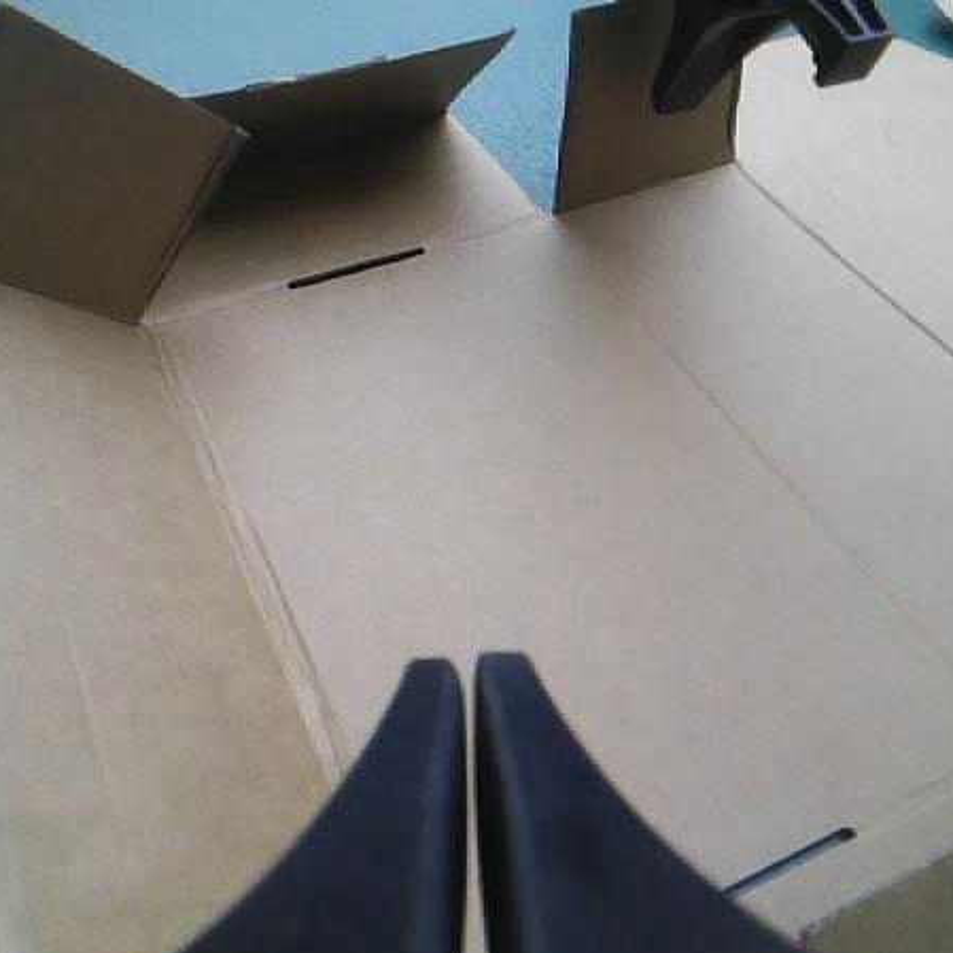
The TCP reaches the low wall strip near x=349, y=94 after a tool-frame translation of 1.8 in left, 2.3 in up and 14.7 in forward.
